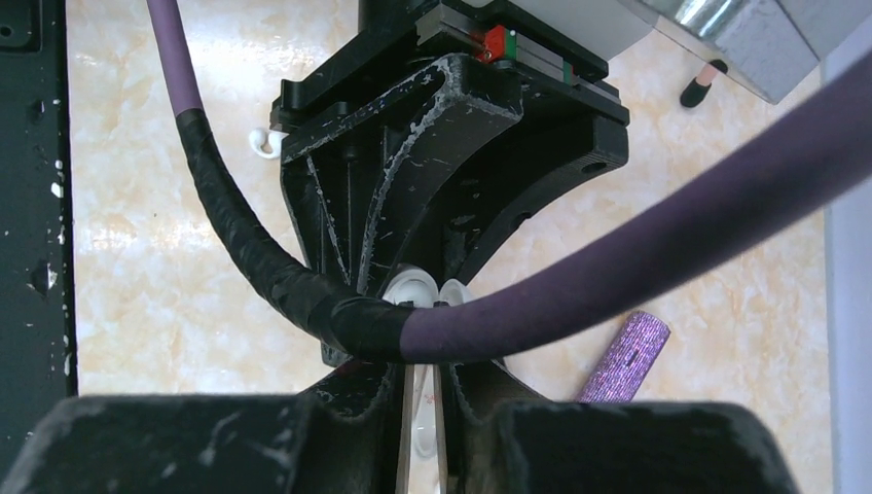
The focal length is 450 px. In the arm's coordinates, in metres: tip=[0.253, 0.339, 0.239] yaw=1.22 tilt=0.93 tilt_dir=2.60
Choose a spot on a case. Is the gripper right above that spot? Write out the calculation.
Case: pixel (411, 284)
Going straight down, the gripper lands at: (359, 283)
Error right in the image ≈ -0.002 m
Error up in the image ≈ 0.009 m
Image right, in the arm's axes = (cos(yaw), sin(yaw)) = (cos(1.22), sin(1.22)) = (0.344, 0.939)
Image up, in the arm's axes = (-sin(yaw), cos(yaw)) = (-0.939, 0.344)
Move = error right × image right + error up × image up = -0.002 × (0.344, 0.939) + 0.009 × (-0.939, 0.344) = (-0.009, 0.001) m
New position = tip + move = (0.253, 0.339) + (-0.009, 0.001) = (0.244, 0.340) m
Length of the move = √((-0.009)² + 0.001²) = 0.009 m
Lined up (within 0.02 m)? 0.009 < 0.02, so yes
